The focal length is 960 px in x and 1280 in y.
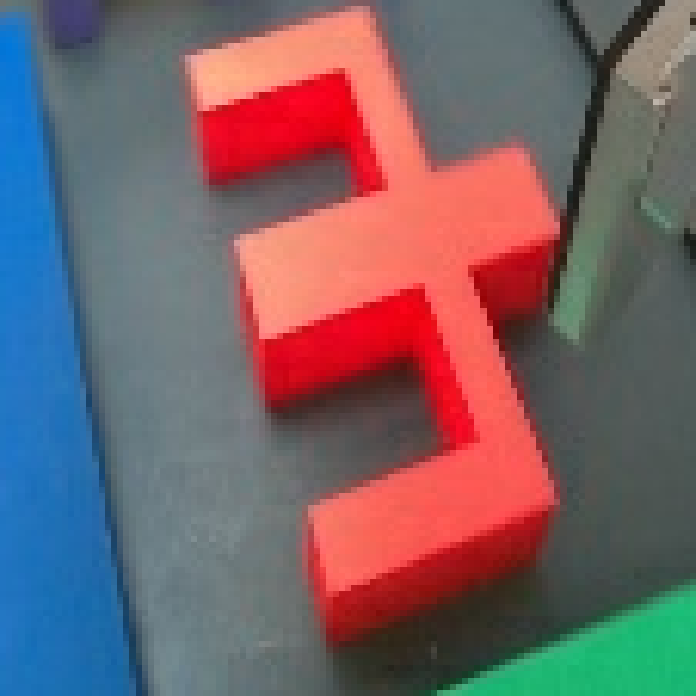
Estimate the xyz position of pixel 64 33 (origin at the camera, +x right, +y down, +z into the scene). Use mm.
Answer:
(-112, -93, 371)

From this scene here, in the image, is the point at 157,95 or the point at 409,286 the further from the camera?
the point at 157,95

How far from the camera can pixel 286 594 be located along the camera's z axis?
28.9 cm

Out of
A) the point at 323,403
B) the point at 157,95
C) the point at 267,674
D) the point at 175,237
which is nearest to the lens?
the point at 267,674

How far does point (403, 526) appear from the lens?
26.7 centimetres

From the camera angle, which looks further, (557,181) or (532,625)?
(557,181)

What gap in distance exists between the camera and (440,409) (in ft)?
1.014

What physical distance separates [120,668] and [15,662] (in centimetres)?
2.6

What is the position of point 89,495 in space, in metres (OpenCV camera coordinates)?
(-0.070, 0.030, 0.259)

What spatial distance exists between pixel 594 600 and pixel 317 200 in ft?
0.463

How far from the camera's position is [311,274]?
299 mm

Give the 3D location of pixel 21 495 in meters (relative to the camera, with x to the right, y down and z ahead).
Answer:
(-0.088, 0.030, 0.258)

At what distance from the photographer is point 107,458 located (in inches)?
11.98

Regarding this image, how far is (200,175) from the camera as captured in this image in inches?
13.87

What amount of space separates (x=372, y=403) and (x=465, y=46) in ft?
0.431

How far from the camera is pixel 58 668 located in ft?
0.786

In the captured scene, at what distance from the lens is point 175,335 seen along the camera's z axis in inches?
12.74

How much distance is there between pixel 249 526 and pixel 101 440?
0.172 feet

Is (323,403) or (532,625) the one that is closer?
(532,625)

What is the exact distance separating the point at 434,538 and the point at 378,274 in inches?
2.66

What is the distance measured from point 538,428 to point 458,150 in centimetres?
9.1

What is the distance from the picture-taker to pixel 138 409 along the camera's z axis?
0.312 m

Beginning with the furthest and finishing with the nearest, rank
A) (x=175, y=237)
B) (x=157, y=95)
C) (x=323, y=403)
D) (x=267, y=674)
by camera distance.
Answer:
1. (x=157, y=95)
2. (x=175, y=237)
3. (x=323, y=403)
4. (x=267, y=674)
